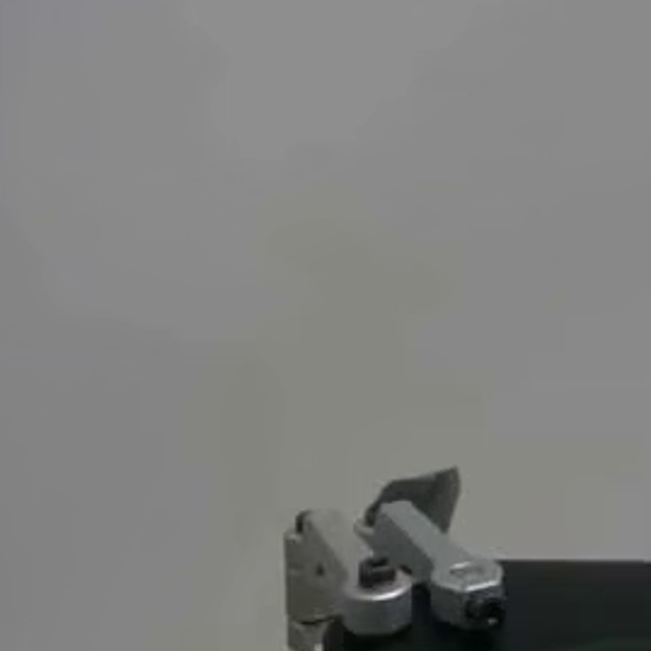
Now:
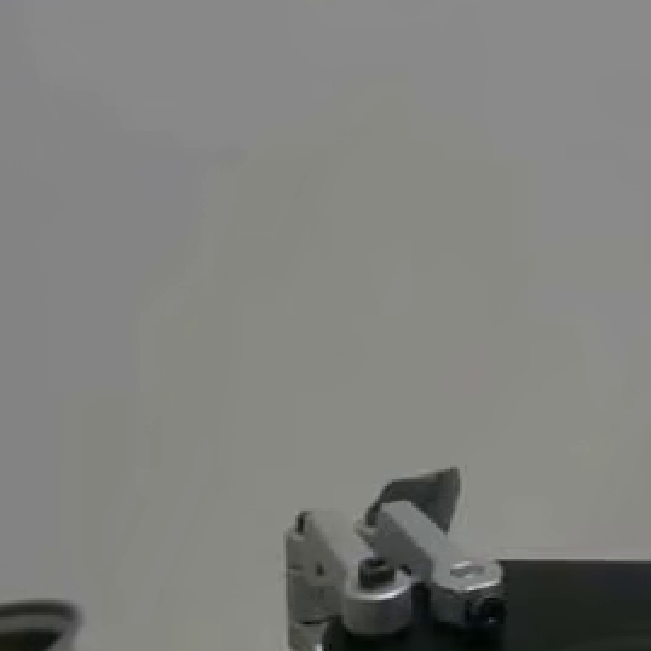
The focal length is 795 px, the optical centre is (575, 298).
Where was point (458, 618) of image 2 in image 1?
on the gripper
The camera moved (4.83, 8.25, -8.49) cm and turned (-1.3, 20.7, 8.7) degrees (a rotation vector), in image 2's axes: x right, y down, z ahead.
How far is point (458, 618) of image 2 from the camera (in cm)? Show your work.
Same point in image 1: it moves with the camera, so can't triangulate
Depth ≈ 14.1 cm
